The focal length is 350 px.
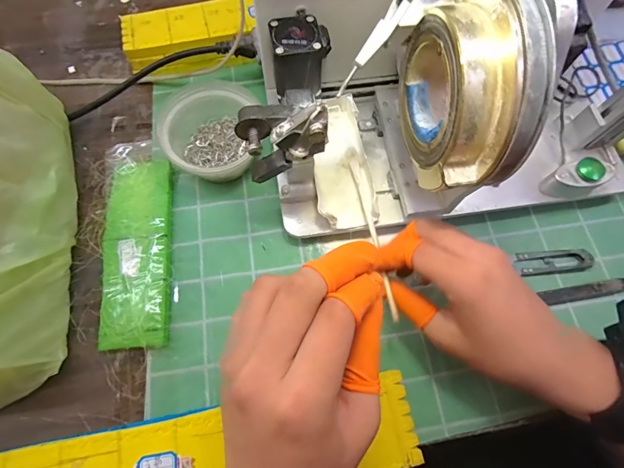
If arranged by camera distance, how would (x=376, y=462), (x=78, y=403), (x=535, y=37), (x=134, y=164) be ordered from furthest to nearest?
1. (x=134, y=164)
2. (x=78, y=403)
3. (x=376, y=462)
4. (x=535, y=37)

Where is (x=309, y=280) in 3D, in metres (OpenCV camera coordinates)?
(-0.001, 0.023, 0.172)

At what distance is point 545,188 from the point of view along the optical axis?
0.337 meters

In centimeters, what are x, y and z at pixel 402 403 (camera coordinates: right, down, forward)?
(7.1, 13.4, 27.7)

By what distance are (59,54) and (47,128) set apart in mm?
167

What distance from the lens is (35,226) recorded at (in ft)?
0.946

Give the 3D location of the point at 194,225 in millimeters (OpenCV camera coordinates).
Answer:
(-116, -8, 347)

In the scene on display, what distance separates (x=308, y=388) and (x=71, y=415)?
0.832 ft

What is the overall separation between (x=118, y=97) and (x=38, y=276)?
0.224 metres

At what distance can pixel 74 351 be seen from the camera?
30.3cm

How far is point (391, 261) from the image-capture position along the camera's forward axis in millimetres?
261

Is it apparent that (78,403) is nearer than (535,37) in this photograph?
No

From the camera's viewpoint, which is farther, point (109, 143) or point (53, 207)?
point (109, 143)

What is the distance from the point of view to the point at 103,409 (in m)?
0.290

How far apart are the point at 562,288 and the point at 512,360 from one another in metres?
0.146

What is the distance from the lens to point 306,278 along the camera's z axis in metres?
0.172

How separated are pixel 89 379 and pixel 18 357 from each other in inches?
2.29

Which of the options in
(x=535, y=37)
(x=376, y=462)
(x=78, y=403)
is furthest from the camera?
(x=78, y=403)

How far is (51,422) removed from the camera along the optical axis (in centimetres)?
28.5

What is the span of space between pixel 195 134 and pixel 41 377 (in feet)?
0.828

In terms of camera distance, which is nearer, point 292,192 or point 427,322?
point 427,322

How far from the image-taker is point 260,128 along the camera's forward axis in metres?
0.238

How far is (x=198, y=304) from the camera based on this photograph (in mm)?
318
